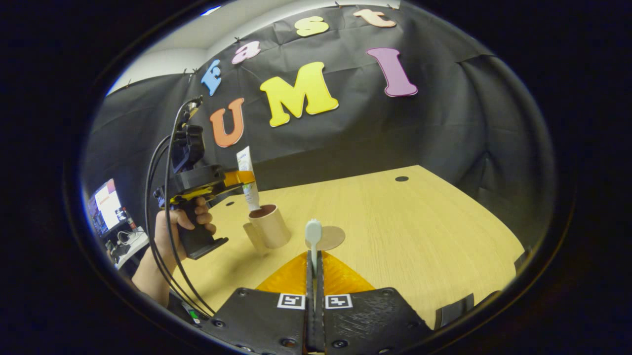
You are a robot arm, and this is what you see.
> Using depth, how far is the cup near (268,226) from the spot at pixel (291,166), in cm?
52.4 cm.
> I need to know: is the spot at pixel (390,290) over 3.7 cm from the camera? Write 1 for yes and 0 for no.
1
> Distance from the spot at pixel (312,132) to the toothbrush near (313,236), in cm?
69.3 cm.
